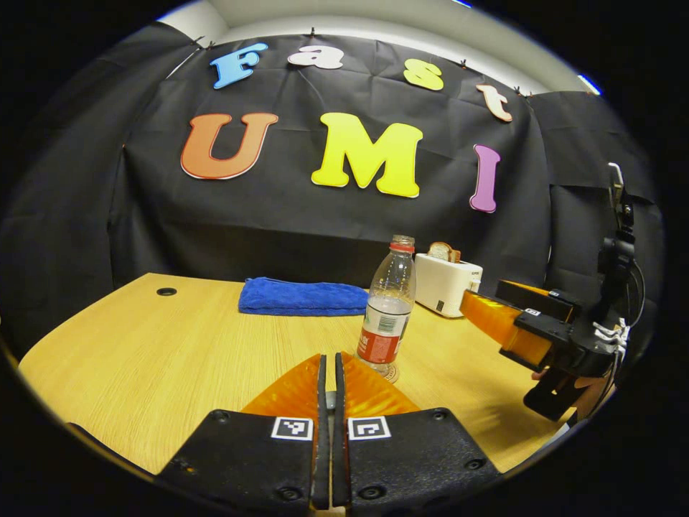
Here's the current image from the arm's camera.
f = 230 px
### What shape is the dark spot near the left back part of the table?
A round or oval disc.

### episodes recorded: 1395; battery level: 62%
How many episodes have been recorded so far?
So far, 1395 episodes have been recorded.

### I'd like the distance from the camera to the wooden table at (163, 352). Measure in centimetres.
22 cm, roughly.

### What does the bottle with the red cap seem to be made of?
It seems to be made of clear, see-through plastic.

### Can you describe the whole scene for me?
A light wooden table stands in front of black sheeting decorated with large colourful letters. On the table are a folded blue cloth, a bottle with a red cap and a white toaster with bread in it. Black and orange gripper jaws reach in from the bottom, and another similar device is on the right.

